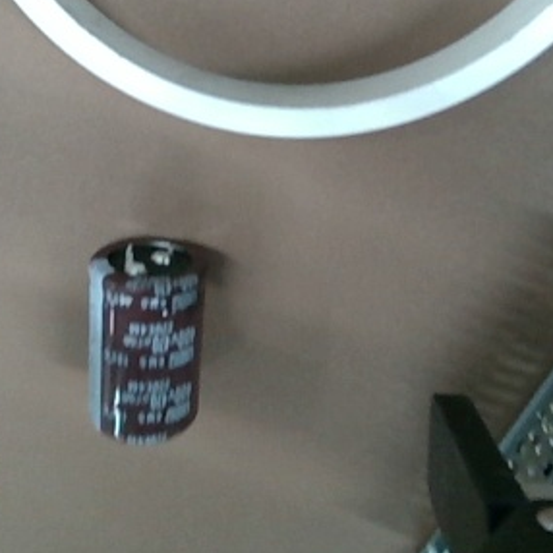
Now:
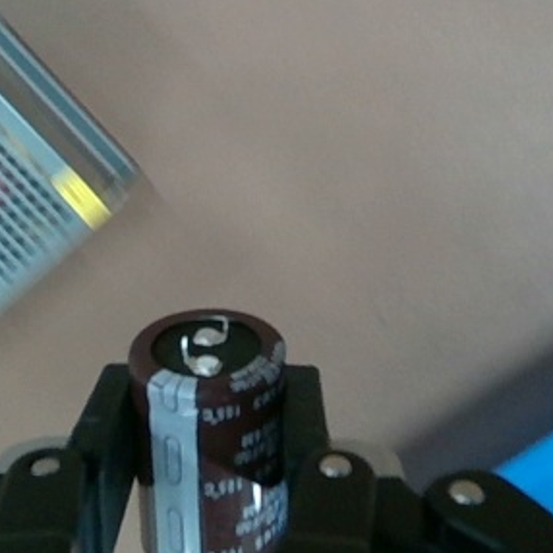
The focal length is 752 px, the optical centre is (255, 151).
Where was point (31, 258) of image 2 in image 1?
out of view
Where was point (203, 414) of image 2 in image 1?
moved
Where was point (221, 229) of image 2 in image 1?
out of view
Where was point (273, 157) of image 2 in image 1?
out of view
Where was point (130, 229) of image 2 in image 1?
out of view
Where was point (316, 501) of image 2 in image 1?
on the gripper
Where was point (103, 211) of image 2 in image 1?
out of view
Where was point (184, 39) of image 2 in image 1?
out of view
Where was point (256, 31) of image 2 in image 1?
out of view
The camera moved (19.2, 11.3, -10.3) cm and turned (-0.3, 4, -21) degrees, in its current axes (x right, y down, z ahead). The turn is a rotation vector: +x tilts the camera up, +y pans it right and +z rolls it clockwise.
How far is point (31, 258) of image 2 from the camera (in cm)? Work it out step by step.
Match in image 1: out of view, so can't triangulate
Estimated depth ≈ 29.1 cm
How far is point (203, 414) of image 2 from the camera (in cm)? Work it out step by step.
Match in image 1: it moved, so can't triangulate
Estimated depth ≈ 13.4 cm
